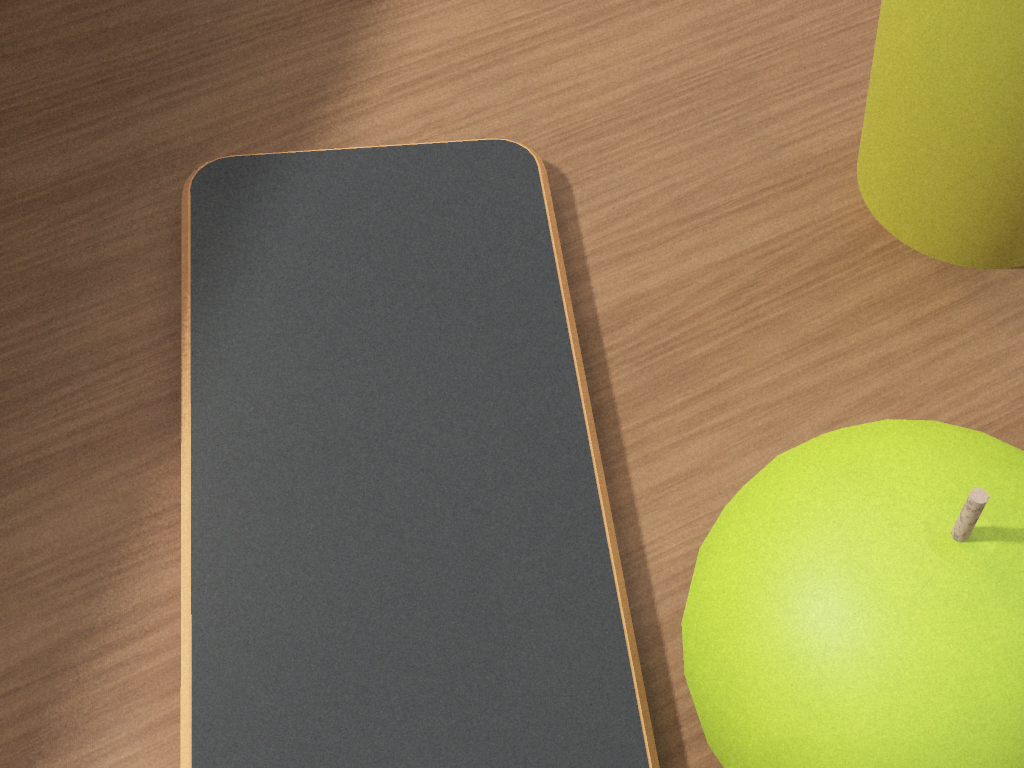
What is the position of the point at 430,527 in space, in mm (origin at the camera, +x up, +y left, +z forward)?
(-26, 15, 281)

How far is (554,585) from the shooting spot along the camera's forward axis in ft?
0.900

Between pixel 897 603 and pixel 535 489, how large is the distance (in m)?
0.088

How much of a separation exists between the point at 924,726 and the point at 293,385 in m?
0.139

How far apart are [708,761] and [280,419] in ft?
0.329

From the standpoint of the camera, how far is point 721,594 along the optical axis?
0.756 ft

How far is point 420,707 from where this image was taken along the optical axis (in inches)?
10.23

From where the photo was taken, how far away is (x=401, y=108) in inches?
14.04

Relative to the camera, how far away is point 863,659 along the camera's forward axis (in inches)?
8.36

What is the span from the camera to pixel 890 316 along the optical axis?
1.064 feet

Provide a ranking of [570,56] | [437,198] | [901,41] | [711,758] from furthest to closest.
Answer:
[570,56], [437,198], [901,41], [711,758]

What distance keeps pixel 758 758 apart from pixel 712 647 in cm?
1.7

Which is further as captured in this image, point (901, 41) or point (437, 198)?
point (437, 198)

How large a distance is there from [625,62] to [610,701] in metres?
0.168

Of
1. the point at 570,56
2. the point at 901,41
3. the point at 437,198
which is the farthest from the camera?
the point at 570,56

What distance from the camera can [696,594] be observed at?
9.39 inches

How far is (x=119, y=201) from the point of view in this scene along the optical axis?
337 millimetres

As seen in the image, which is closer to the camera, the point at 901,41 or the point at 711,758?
the point at 711,758

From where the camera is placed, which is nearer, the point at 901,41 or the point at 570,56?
the point at 901,41

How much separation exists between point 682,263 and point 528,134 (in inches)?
1.96

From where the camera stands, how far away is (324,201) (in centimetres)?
32.7

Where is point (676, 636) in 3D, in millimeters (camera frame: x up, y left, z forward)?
(-45, -29, 278)

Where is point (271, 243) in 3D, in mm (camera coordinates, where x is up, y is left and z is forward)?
(29, 49, 320)
